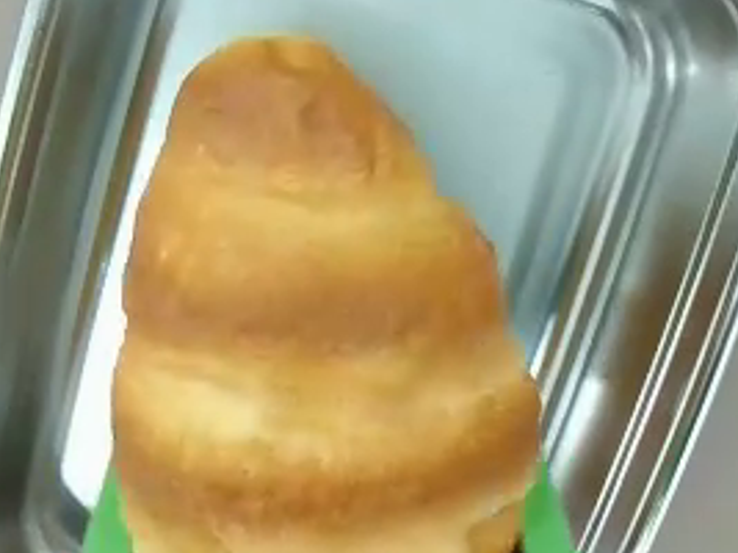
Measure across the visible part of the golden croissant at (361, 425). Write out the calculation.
Real size ≈ 4.9 cm
Opposite edges: (114, 425), (537, 425)
Size in pixels = 537 - 114 = 423 px
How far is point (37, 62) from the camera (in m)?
0.153
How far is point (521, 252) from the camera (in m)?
0.214
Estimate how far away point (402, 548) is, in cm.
10.3
